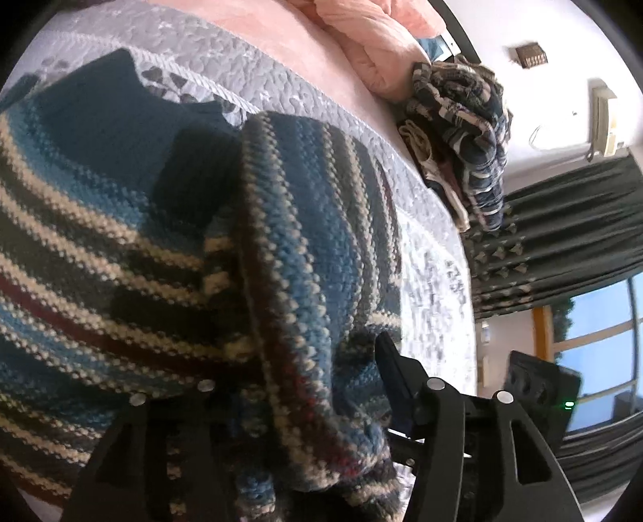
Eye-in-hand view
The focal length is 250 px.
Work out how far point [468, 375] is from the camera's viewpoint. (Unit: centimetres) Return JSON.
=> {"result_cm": 52.7}
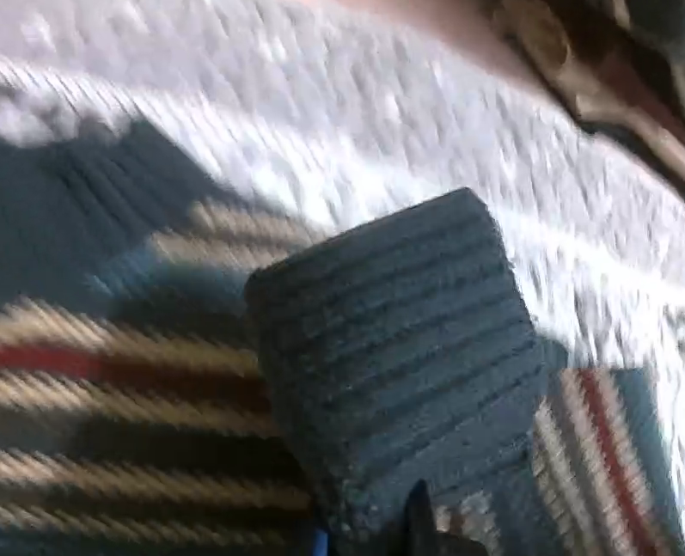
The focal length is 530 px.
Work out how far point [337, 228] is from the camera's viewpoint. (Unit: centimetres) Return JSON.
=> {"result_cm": 25.0}
